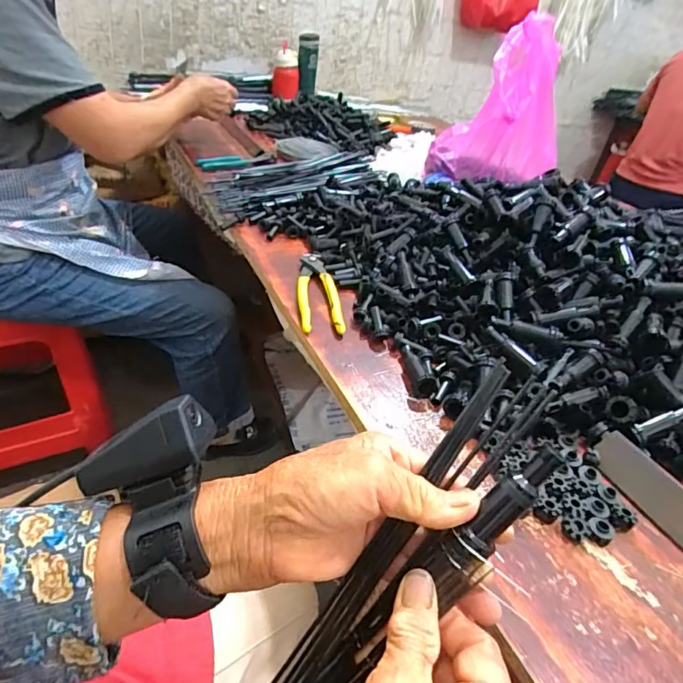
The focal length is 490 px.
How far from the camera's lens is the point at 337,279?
637 mm

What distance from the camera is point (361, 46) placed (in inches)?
65.91

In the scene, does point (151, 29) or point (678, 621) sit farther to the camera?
point (151, 29)

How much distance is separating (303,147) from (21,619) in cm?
100.3

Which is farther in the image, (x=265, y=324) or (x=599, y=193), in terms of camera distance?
(x=265, y=324)

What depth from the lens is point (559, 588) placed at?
339 millimetres

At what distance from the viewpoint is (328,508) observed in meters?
0.232

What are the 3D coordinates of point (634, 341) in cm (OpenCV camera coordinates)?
(29.4, 0.0, 49.3)

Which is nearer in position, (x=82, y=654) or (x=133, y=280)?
(x=82, y=654)

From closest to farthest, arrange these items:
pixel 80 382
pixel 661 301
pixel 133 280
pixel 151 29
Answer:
1. pixel 661 301
2. pixel 133 280
3. pixel 80 382
4. pixel 151 29

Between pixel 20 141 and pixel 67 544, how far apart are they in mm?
755

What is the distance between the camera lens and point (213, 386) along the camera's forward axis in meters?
1.079

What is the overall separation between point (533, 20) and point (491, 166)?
0.717 feet

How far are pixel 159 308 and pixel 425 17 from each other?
141.8 centimetres

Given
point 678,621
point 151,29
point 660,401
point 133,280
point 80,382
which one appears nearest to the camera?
point 678,621

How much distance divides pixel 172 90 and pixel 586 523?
97.1cm

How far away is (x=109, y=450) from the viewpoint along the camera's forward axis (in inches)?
10.06

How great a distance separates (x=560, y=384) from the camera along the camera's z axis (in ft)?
1.502

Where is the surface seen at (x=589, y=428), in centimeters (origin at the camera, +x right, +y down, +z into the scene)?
(22.7, 8.0, 45.2)

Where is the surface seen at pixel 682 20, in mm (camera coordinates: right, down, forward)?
(1367, -1285, 1962)

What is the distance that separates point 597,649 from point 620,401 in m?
0.216

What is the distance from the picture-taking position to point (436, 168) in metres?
0.899

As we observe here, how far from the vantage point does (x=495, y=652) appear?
23.2 centimetres
